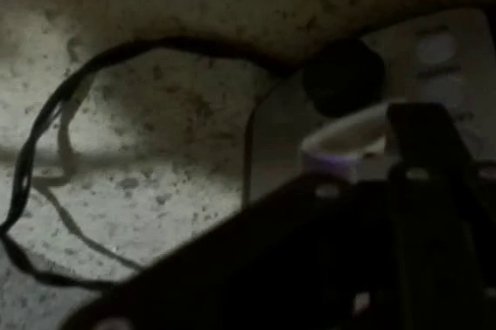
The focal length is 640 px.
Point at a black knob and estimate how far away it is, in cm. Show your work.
Location: (345, 77)
Endpoints: (306, 93), (383, 59)
Size in pixels = √((383 - 306)² + (93 - 59)²) = 84 px
Physical size ≈ 2.9 cm
Depth = focal length · physical size / size in pixels = 640 · 2.9 / 84 = 22.1 cm
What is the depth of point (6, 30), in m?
0.263
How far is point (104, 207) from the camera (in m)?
0.353
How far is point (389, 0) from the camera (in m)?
0.251
